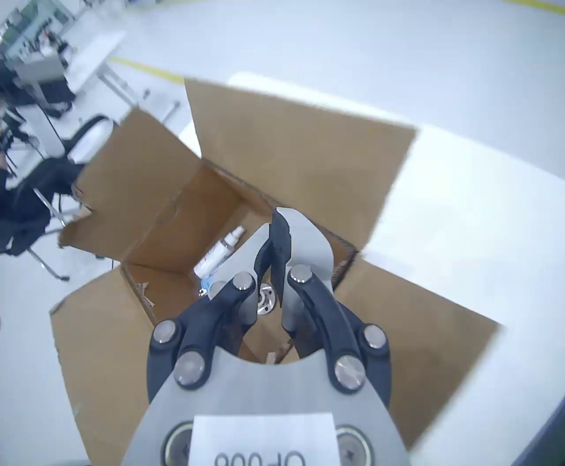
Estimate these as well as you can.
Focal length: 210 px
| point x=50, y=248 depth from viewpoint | 76 in |
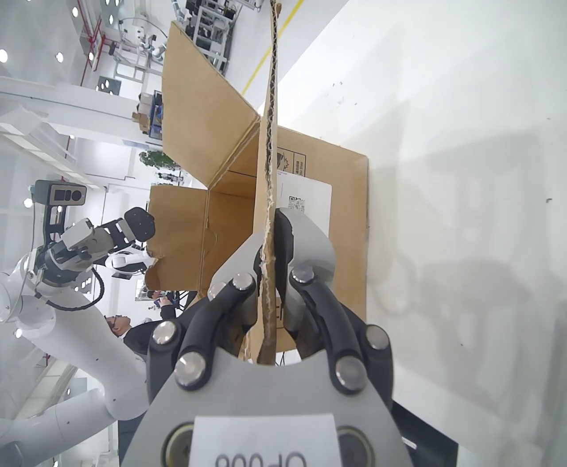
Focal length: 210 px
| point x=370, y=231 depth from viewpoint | 11 in |
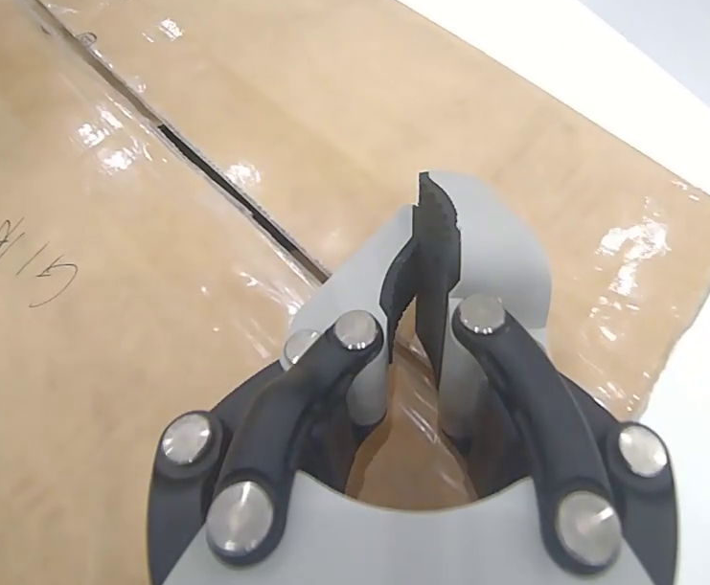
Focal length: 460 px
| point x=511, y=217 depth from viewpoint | 4 in |
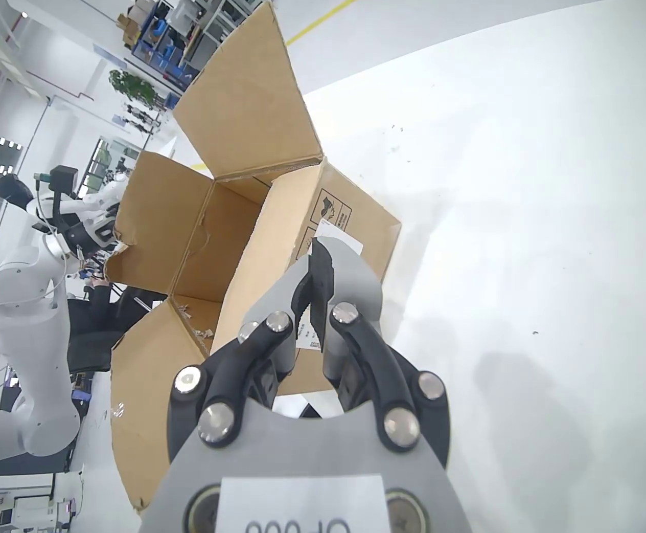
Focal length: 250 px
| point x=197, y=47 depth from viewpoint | 152 in |
